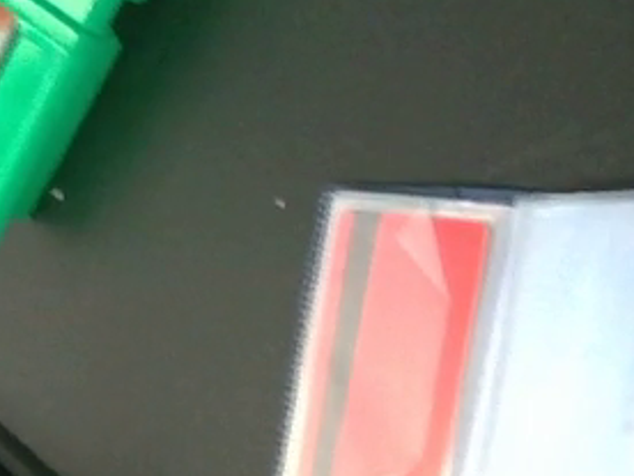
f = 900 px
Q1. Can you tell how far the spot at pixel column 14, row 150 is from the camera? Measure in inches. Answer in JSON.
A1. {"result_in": 15.2}

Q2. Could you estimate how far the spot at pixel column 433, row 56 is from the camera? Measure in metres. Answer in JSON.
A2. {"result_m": 0.272}

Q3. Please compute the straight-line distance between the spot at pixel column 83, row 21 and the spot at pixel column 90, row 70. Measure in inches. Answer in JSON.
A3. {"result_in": 1.5}

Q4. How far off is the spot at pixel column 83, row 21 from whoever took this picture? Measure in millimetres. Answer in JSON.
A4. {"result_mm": 358}

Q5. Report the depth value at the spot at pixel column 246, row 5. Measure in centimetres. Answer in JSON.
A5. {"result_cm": 34.6}

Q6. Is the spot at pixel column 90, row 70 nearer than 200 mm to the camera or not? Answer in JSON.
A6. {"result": false}

